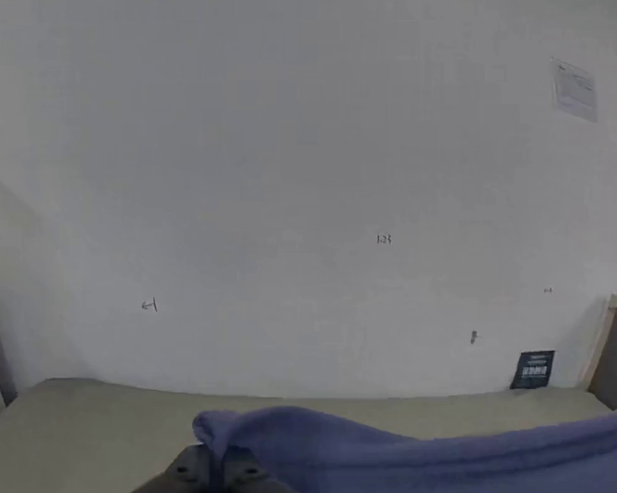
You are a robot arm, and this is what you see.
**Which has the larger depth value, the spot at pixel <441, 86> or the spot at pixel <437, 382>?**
the spot at pixel <437, 382>

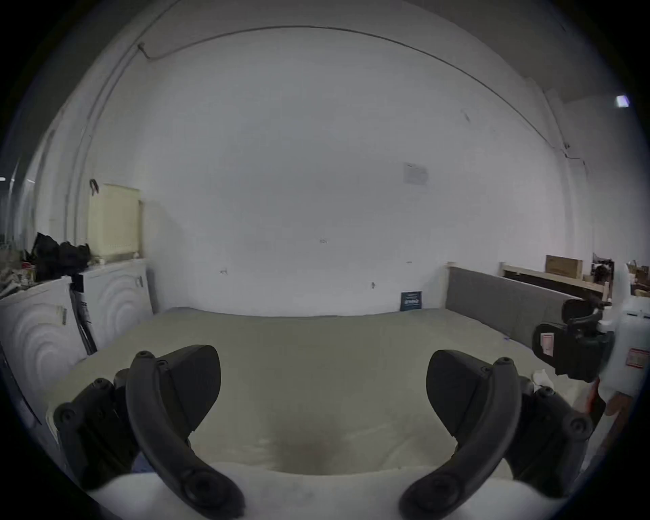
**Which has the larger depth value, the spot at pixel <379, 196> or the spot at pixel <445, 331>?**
the spot at pixel <379, 196>

